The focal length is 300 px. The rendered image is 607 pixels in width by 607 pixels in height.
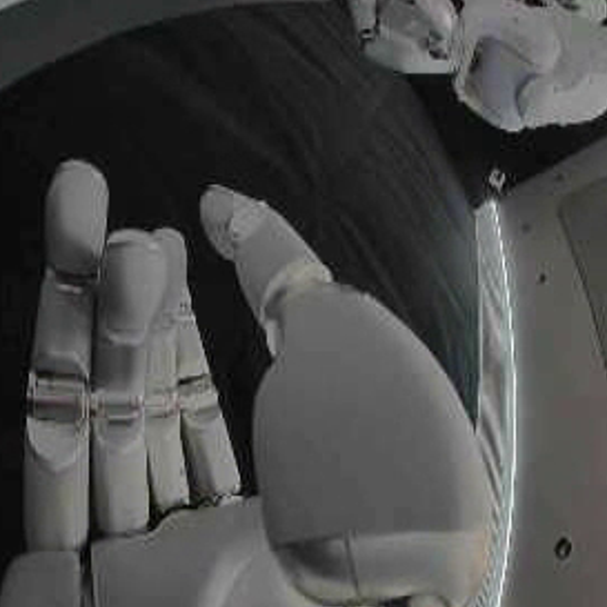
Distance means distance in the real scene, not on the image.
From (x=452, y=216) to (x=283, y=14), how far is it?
1536 millimetres

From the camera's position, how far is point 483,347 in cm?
192.4

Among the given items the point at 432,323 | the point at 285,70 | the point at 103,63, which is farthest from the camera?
the point at 432,323

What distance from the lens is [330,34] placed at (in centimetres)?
142.5

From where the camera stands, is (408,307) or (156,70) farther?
(408,307)

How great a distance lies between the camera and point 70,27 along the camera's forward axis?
0.494 ft

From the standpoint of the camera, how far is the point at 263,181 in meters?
0.841

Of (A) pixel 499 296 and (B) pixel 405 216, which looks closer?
(B) pixel 405 216

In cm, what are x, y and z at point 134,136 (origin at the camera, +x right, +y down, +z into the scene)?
(-37.6, -32.0, 58.4)

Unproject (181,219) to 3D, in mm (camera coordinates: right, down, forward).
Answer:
(-272, -158, 633)

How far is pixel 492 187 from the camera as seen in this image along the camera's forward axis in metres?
2.519

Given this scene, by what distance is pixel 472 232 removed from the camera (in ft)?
7.957

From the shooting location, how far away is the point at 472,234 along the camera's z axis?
2409 mm

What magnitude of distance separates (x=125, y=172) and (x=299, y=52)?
0.962 metres

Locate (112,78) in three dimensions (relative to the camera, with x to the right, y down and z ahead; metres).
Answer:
(-0.438, -0.454, 0.557)

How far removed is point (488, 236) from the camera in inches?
95.57

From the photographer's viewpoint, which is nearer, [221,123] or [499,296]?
[221,123]

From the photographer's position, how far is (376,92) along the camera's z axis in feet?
5.320

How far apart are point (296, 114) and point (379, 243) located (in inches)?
20.05

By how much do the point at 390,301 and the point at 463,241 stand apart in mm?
1346

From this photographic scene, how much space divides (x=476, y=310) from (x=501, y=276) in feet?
1.246

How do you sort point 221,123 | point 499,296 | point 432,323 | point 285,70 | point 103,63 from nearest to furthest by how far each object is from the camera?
point 103,63 → point 221,123 → point 285,70 → point 432,323 → point 499,296

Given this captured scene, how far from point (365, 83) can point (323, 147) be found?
2.467 feet
